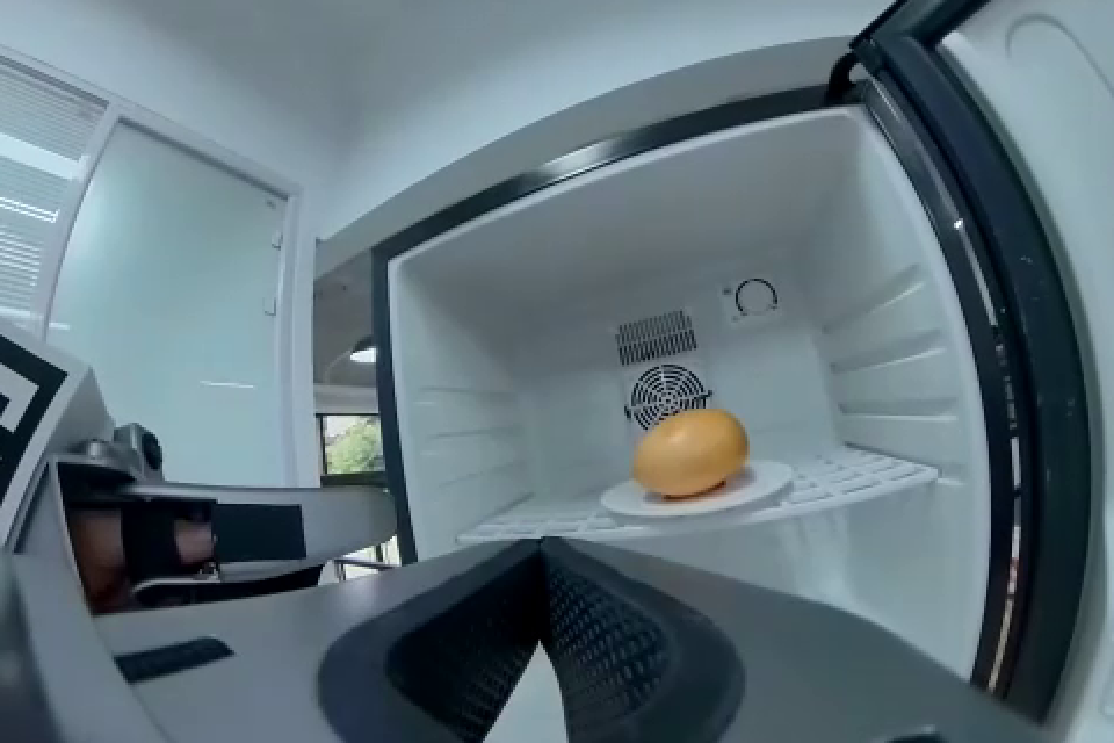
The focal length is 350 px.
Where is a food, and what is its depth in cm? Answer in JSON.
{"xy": [692, 451], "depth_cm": 23.8}
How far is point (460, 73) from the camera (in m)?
1.418
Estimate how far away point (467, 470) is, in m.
0.307
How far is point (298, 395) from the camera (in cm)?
131.9
